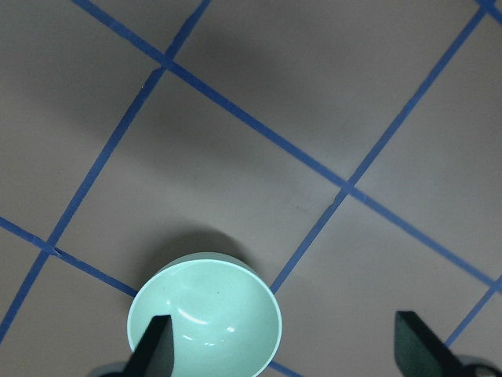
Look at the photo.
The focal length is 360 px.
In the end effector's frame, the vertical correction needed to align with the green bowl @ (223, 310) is 10.7 cm down.
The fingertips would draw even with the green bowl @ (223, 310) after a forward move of 24.2 cm.
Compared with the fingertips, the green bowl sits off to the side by 4.7 cm left.
